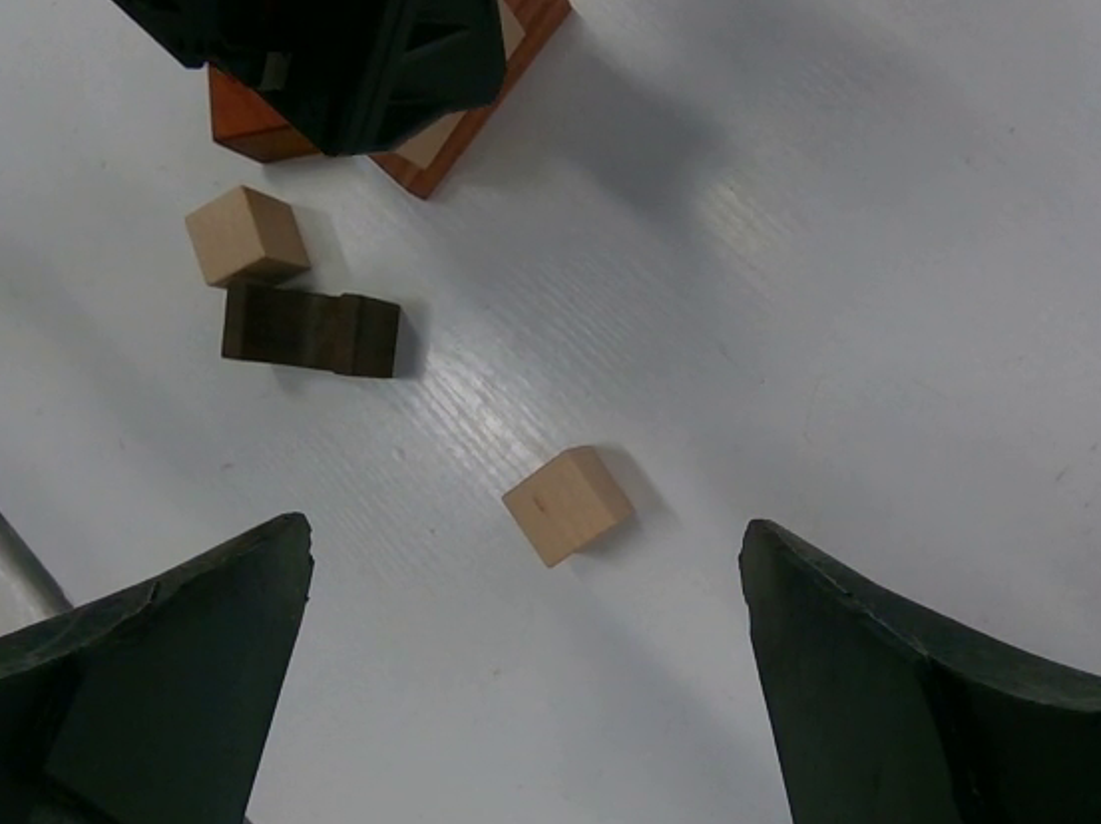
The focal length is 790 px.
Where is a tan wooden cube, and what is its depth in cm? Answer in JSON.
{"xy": [568, 502], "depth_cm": 26.1}
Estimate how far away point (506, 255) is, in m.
0.29
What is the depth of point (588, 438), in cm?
28.8
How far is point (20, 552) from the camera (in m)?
0.37
